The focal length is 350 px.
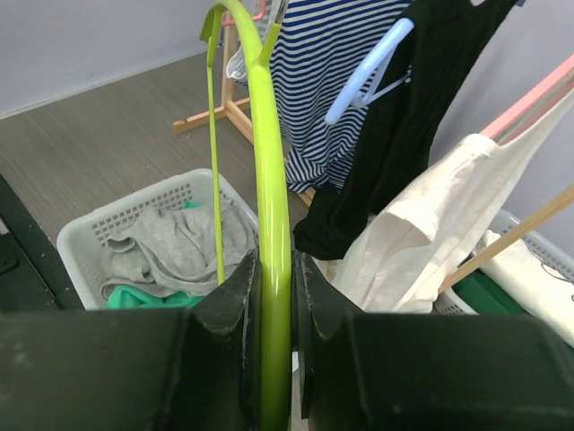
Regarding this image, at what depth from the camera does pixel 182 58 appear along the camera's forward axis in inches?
36.84

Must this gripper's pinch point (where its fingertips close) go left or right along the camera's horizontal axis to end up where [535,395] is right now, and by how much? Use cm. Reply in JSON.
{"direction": "right", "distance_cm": 2.4}

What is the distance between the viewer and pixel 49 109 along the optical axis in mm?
746

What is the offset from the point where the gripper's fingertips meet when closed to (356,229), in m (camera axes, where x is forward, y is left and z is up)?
(0.309, -0.092, 0.000)

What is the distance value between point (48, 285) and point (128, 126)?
374 mm

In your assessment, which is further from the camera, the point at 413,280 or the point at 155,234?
the point at 155,234

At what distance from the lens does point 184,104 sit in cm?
83.3

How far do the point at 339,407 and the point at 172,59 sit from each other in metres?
1.04

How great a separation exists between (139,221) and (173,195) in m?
0.10

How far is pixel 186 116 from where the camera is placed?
81.4cm

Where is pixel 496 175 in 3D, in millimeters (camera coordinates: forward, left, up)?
(434, -260, 50)

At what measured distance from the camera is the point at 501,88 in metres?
0.63

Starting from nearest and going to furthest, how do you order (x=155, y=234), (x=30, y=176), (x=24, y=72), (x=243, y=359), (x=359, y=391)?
(x=359, y=391)
(x=243, y=359)
(x=155, y=234)
(x=30, y=176)
(x=24, y=72)

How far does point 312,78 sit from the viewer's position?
0.46m

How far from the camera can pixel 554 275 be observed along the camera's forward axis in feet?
2.02

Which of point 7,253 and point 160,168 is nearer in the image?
point 7,253

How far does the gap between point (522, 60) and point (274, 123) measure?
637mm

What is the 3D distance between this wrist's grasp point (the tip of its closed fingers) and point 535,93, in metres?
0.21

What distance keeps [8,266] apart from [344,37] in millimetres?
605

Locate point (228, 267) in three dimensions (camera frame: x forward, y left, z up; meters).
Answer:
(0.471, 0.081, -0.069)

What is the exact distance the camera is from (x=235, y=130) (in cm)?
81.8

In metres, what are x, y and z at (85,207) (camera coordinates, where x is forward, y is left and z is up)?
(0.635, 0.369, 0.014)

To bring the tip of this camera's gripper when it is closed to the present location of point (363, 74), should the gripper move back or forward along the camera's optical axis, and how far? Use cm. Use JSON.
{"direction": "forward", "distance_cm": 9.9}

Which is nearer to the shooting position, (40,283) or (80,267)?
(80,267)

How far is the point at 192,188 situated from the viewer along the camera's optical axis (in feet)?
1.96

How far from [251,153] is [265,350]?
710 mm

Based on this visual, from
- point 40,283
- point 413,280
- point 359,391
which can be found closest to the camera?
point 359,391
